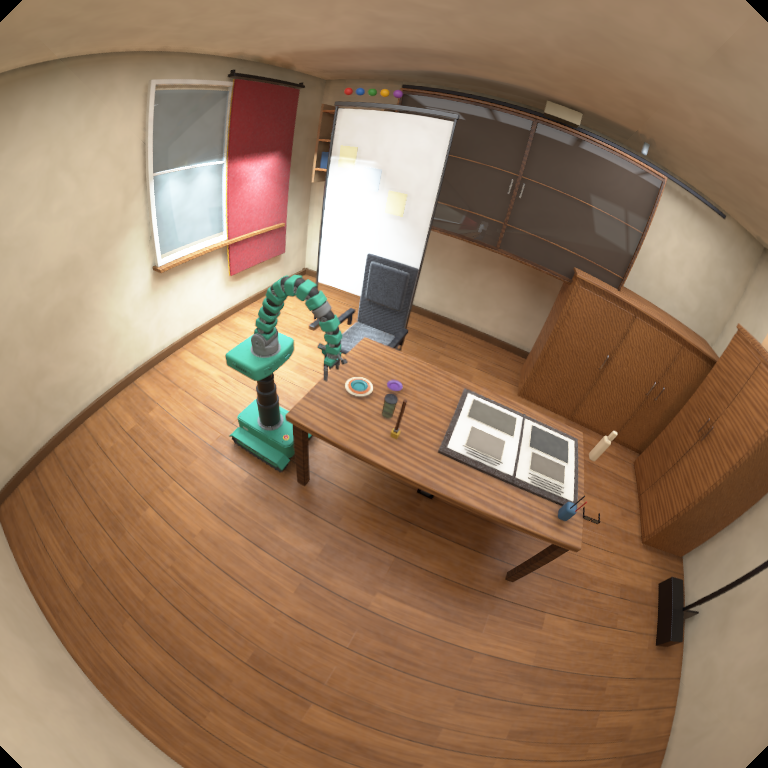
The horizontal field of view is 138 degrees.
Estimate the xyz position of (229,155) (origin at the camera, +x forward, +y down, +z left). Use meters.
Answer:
(2.314, -2.259, 1.528)

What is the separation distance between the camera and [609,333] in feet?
8.137

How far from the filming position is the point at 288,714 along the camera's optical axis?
39.55 inches

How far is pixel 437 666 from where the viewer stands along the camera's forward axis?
135.3 centimetres

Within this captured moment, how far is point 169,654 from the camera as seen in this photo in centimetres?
106.9

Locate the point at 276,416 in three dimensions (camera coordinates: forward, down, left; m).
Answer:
(2.168, 0.231, 0.765)

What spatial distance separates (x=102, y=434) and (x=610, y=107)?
197.29 inches

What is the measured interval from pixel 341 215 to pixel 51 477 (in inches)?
144.05

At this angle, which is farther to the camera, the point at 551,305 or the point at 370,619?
the point at 551,305

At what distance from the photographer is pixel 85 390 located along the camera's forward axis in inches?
79.92

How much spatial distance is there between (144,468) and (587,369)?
162.13 inches

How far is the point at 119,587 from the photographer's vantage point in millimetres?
1246

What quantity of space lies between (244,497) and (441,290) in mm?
3381

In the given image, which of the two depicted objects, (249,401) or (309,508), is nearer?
(309,508)

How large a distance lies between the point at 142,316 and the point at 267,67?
2970 mm

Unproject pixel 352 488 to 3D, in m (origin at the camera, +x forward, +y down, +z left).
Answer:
(2.236, 0.765, 0.231)

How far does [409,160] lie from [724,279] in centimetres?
395.0

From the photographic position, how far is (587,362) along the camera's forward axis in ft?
9.008

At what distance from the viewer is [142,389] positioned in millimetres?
2487

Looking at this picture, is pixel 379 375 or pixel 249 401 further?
pixel 249 401

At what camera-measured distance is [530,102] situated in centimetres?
210.6
